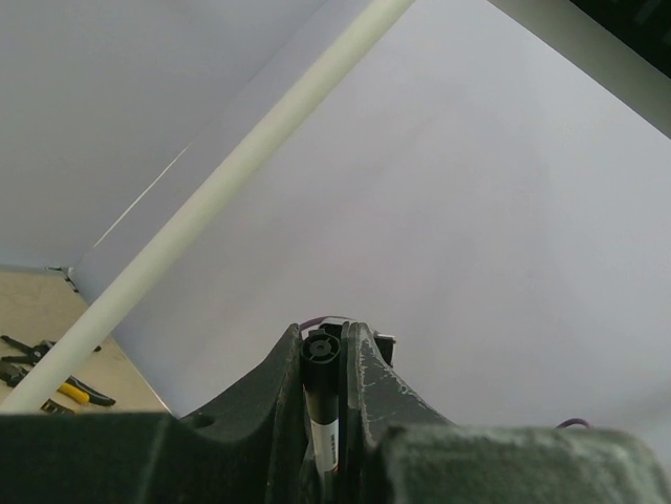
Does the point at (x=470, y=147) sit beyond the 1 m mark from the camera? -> no
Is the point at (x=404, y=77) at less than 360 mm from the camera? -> no
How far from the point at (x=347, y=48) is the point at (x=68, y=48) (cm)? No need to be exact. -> 47 cm
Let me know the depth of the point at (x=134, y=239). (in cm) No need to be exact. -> 91 cm
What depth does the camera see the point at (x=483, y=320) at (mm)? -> 741 mm
